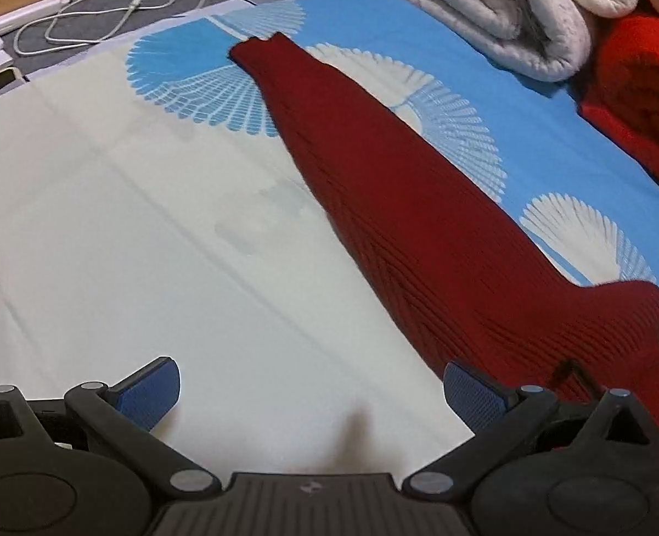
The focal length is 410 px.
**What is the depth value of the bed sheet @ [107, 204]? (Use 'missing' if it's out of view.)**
I'd estimate 25.8 centimetres.

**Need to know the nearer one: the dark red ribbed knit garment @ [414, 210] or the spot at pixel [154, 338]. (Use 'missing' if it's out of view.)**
The spot at pixel [154, 338] is closer to the camera.

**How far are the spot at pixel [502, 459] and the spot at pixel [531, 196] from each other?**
Straight line: 38.7 centimetres.

